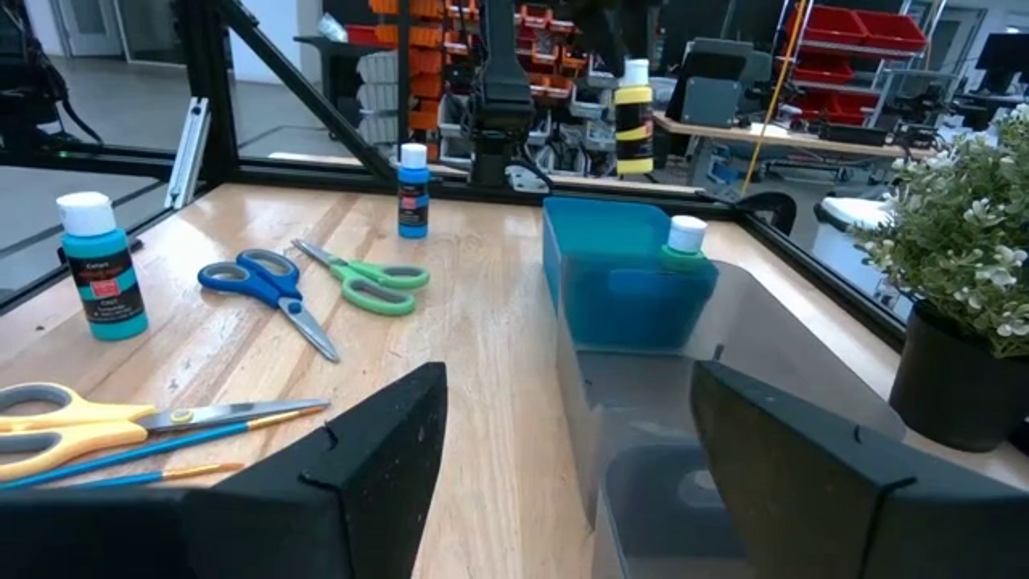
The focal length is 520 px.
- Would a rightward swipe starting at the yellow bottle at (634, 95), as seen by the camera, head toward the blue scissors at (262, 275)?
- No
- Which way does the green scissors at (373, 282) slide in the picture if it's pulled away from the yellow bottle at (634, 95), right or left?
- Left
- Should a gripper that must stay clear of the blue scissors at (262, 275) avoid moving right from the blue bottle at (94, 242), as seen by the camera?
- Yes
- Sweeping your eyes across this photo in one direction, from which side, right or left, should you start so that the blue bottle at (94, 242) is seen before the green scissors at (373, 282)?
- Left
